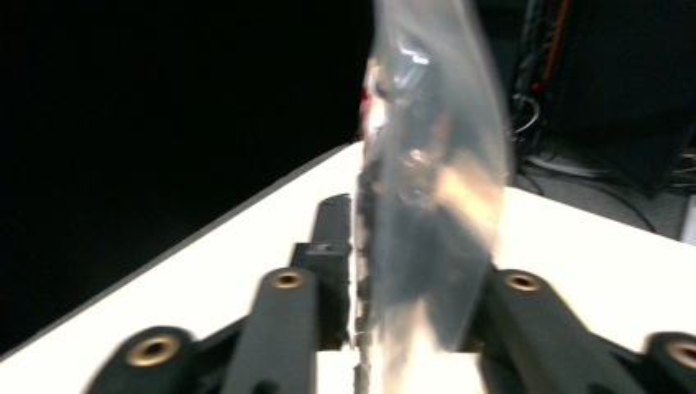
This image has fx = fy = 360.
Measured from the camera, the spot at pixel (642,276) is 27.2 cm away.
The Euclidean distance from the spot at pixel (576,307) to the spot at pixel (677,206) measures 147.8 cm.
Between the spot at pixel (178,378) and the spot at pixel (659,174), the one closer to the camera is the spot at pixel (178,378).
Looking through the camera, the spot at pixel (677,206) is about 130.0 cm away.
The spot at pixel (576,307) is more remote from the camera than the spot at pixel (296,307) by 19.1 cm.
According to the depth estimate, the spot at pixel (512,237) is 31.6 cm from the camera.
